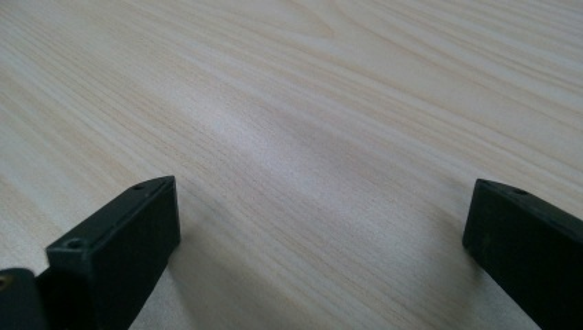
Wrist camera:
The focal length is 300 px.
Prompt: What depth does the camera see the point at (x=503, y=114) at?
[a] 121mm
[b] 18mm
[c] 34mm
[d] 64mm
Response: [a] 121mm

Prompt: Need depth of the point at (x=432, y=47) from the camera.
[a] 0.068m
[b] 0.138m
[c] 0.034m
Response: [b] 0.138m

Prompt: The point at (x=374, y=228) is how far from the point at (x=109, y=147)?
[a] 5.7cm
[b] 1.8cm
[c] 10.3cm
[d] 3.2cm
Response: [c] 10.3cm

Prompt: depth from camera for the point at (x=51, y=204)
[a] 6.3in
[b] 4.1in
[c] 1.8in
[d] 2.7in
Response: [b] 4.1in

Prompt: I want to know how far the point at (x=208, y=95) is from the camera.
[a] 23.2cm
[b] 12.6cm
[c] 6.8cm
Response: [b] 12.6cm

